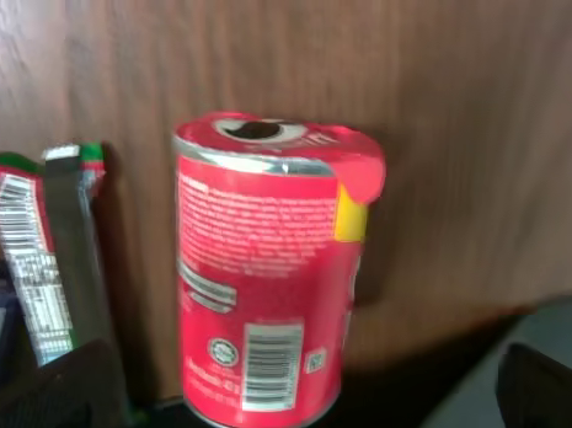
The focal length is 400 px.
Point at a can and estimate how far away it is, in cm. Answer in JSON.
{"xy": [265, 283], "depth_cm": 12.1}
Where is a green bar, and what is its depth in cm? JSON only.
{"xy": [48, 251], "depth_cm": 14.7}
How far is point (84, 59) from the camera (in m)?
0.143
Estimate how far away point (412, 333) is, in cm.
23.9
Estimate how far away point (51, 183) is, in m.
0.142
